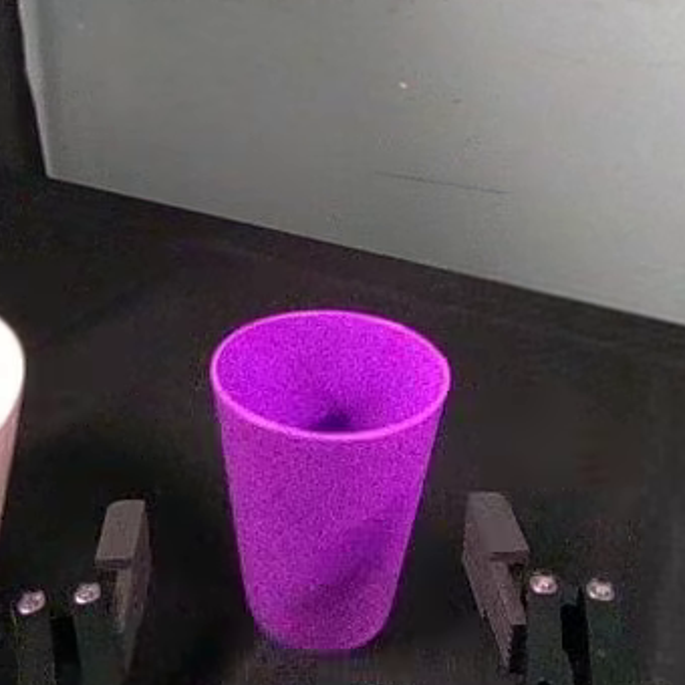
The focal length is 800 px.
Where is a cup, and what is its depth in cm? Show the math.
Location: (327, 395)
Opposite edges: (264, 630), (346, 312)
Apparent size = √((346 - 264)² + (630 - 312)²) = 328 px
Physical size ≈ 9.6 cm
Depth = focal length · physical size / apparent size = 800 · 9.6 / 328 = 23.4 cm
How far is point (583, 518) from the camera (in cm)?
28.2
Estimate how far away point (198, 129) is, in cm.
88.7
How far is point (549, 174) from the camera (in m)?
0.701
